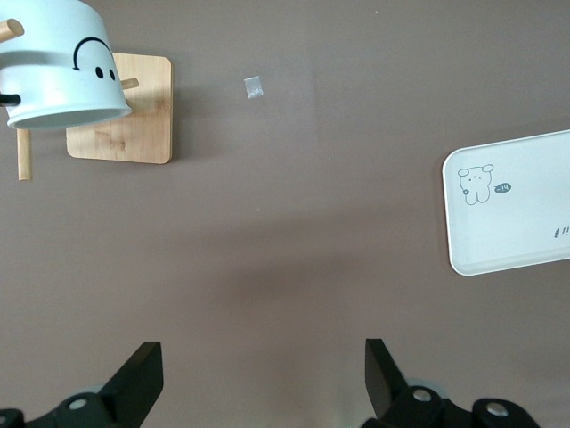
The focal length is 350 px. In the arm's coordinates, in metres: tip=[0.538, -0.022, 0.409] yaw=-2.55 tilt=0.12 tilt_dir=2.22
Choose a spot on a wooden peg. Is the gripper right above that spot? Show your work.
Wooden peg: pixel (24, 135)
Spot straight below the gripper: (279, 203)
Offset right in the picture ≈ -0.230 m
Offset up in the picture ≈ 0.106 m
Picture right, in the arm's axes = (cos(yaw), sin(yaw)) = (cos(-2.55), sin(-2.55)) = (-0.830, -0.558)
Picture up, in the arm's axes = (-sin(yaw), cos(yaw)) = (0.558, -0.830)
Move = offset right × picture right + offset up × picture up = -0.230 × (-0.830, -0.558) + 0.106 × (0.558, -0.830) = (0.250, 0.040) m
New position = tip + move = (0.538, -0.022) + (0.250, 0.040) = (0.788, 0.018) m
Length of the move = √(0.250² + 0.040²) = 0.253 m
Lined up (within 0.02 m)? 0.253 ≥ 0.02, so no
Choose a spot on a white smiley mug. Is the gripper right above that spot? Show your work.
White smiley mug: pixel (60, 69)
Spot straight below the gripper: (279, 203)
Offset right in the picture ≈ -0.159 m
Offset up in the picture ≈ 0.154 m
Picture right, in the arm's axes = (cos(yaw), sin(yaw)) = (cos(-2.55), sin(-2.55)) = (-0.830, -0.558)
Picture up, in the arm's axes = (-sin(yaw), cos(yaw)) = (0.558, -0.830)
Move = offset right × picture right + offset up × picture up = -0.159 × (-0.830, -0.558) + 0.154 × (0.558, -0.830) = (0.218, -0.039) m
New position = tip + move = (0.538, -0.022) + (0.218, -0.039) = (0.756, -0.061) m
Length of the move = √(0.218² + (-0.039)²) = 0.221 m
Lined up (within 0.02 m)? 0.221 ≥ 0.02, so no
